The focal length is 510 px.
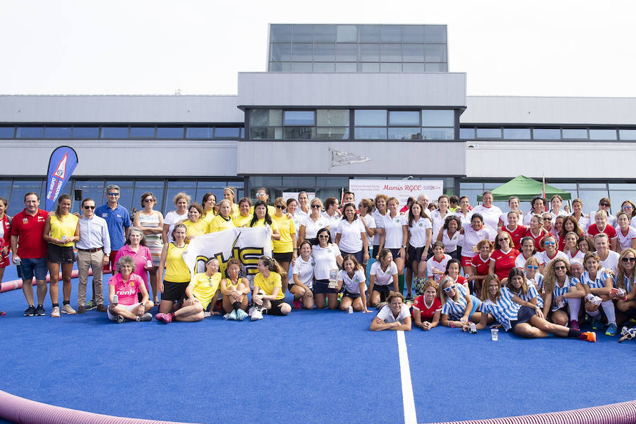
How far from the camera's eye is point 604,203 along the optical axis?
9252 mm

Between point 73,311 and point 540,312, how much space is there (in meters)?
7.24

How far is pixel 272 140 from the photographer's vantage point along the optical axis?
23.5 meters

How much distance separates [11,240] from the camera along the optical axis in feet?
28.3

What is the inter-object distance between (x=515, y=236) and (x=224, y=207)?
5.06 metres

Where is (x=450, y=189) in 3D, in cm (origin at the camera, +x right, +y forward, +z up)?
(595, 2247, 100)

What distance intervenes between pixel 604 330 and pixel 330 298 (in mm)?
4403

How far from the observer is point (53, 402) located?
4667 mm

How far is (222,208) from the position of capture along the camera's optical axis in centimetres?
894

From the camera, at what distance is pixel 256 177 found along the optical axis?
23946 mm

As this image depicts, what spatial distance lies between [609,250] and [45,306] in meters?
9.41

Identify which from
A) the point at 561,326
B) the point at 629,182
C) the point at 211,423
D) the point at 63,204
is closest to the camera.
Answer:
the point at 211,423

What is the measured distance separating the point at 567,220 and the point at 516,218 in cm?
88

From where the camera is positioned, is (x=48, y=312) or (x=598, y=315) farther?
(x=48, y=312)

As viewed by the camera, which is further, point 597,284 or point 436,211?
point 436,211

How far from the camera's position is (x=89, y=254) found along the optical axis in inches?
341

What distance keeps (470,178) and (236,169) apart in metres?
11.6

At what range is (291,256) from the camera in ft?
30.7

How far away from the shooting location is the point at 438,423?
364 centimetres

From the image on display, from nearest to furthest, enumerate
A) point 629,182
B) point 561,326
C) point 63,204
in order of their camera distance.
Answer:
point 561,326 < point 63,204 < point 629,182

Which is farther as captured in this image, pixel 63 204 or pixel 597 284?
pixel 63 204

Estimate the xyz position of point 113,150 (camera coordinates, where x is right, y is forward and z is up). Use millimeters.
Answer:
(-9985, 26939, 3059)

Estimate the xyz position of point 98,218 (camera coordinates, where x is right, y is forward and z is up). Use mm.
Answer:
(-3525, 8859, -111)
